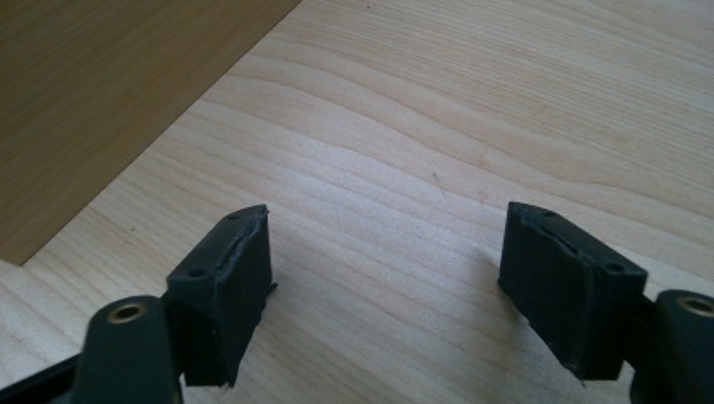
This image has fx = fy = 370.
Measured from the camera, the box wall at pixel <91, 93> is 10.3 centimeters away.
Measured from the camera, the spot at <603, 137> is 13.1 centimeters away.
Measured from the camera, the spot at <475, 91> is 14.3 centimeters away.
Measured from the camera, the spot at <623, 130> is 13.3 centimeters away.
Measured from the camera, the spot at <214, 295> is 5.9 centimeters away.
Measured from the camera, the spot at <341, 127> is 13.3 centimeters away.
